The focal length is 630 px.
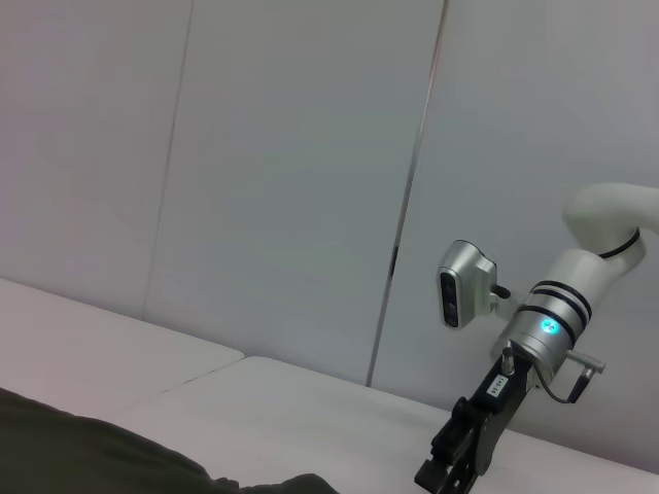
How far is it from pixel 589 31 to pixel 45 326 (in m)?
0.745

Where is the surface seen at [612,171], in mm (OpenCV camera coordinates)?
(325, -89, 712)

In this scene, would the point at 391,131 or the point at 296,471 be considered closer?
the point at 296,471

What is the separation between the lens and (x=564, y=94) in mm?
723

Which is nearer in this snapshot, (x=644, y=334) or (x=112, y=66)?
(x=644, y=334)

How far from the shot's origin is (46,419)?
54.8 cm

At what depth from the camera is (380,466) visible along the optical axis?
1.948ft

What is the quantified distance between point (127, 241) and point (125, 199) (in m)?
0.062

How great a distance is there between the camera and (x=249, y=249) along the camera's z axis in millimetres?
861

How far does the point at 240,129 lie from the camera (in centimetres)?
85.6

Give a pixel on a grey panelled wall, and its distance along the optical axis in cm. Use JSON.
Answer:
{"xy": [288, 175], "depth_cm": 83.6}

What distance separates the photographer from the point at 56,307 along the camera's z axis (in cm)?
90.7

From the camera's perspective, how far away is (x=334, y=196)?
81.8 centimetres

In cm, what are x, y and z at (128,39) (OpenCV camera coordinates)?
(-27.8, -30.1, 90.5)

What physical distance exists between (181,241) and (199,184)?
0.280 feet

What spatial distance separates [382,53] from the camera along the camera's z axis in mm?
788

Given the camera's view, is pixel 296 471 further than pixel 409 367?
No

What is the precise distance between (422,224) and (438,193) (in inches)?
1.68
